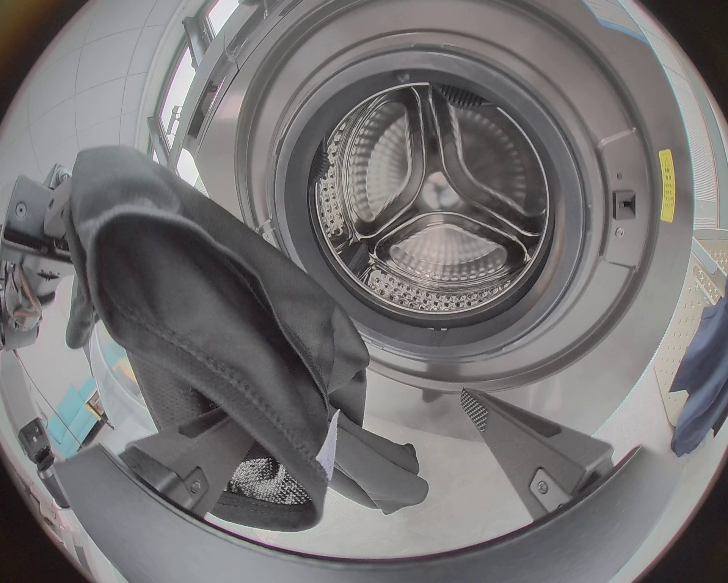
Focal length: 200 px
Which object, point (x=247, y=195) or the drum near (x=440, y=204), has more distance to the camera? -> drum near (x=440, y=204)
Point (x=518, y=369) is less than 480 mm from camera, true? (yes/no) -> Yes.
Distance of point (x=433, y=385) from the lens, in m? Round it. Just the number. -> 0.28
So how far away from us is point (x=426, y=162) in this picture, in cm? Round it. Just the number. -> 36
